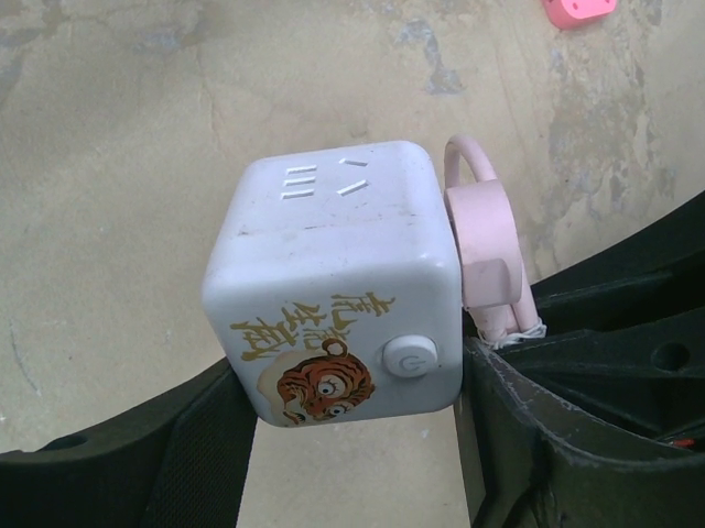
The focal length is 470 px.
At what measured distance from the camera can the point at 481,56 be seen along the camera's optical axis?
1.086ft

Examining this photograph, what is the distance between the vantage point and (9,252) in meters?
0.220

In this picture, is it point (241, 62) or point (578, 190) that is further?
point (578, 190)

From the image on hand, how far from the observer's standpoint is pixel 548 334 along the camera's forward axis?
16.7 cm

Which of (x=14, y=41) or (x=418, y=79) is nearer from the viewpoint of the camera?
(x=14, y=41)

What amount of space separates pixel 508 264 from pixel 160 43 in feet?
0.738

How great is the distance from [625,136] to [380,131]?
0.741ft

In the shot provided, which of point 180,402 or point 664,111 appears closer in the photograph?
point 180,402

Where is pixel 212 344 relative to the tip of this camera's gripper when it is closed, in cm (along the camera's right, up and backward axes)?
(-7.4, -1.5, -9.6)

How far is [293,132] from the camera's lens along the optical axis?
27.4 centimetres

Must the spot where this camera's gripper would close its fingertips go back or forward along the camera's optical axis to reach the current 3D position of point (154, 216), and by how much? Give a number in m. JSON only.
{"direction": "forward", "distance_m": 0.095}

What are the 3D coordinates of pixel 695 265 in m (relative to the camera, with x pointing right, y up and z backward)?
(0.102, 0.000, -0.132)

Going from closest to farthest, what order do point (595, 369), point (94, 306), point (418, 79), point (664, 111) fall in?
point (595, 369), point (94, 306), point (418, 79), point (664, 111)

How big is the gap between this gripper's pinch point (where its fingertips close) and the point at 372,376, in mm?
35

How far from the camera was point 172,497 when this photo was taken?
0.084 meters

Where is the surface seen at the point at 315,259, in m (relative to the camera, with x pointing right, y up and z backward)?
(-0.007, 0.001, -0.099)

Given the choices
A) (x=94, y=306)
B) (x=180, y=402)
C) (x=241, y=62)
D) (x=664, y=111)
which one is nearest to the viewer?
(x=180, y=402)

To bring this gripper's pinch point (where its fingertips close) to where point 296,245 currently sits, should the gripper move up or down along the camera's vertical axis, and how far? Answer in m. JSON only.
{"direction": "up", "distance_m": 0.029}

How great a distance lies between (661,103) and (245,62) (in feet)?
1.183

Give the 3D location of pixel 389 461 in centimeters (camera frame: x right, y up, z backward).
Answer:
(2.1, -11.3, -26.9)

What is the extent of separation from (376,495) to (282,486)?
0.054m

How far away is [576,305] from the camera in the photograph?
154mm

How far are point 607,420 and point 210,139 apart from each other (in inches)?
8.93

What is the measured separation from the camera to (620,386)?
0.485 ft

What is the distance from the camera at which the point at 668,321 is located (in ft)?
0.420

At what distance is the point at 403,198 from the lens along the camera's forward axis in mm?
109

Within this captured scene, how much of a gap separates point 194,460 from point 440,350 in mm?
56
